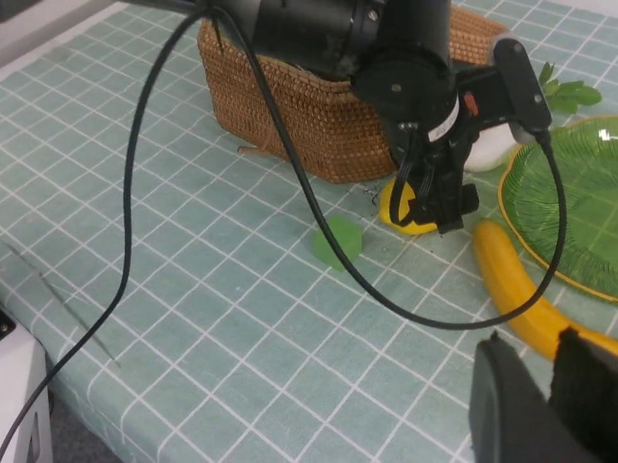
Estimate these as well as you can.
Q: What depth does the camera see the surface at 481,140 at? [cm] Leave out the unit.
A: 63.2
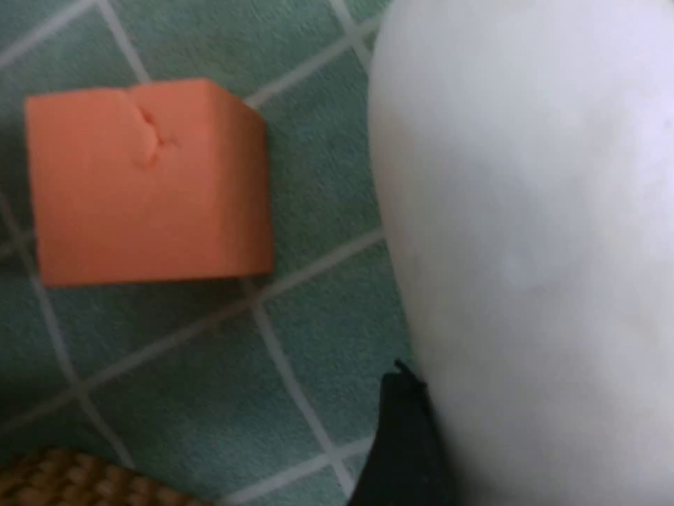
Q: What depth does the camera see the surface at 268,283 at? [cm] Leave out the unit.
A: 15.4
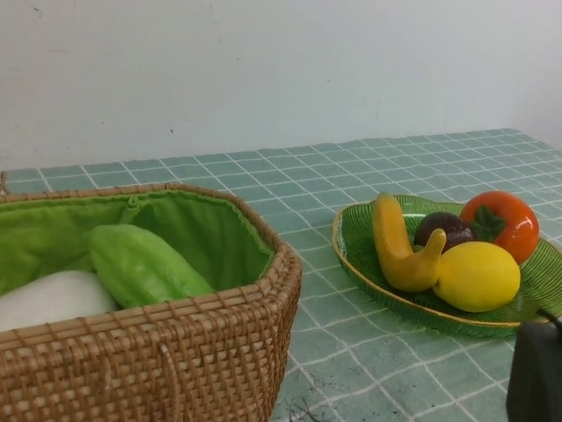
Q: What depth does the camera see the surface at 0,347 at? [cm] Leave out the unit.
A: 28.4
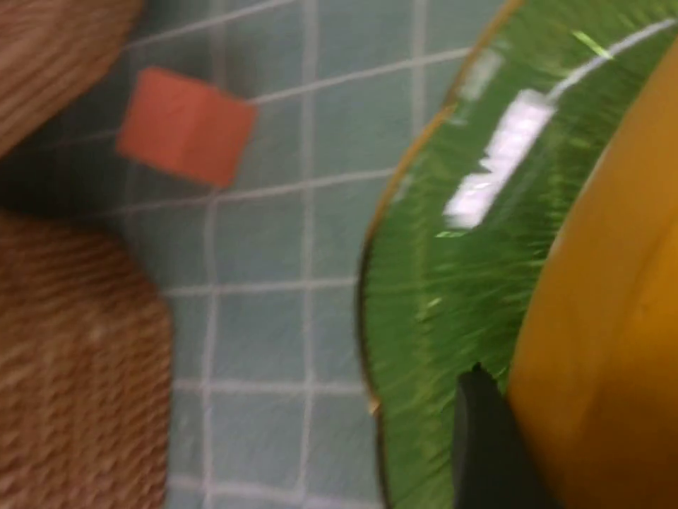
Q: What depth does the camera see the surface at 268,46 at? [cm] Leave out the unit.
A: 27.2
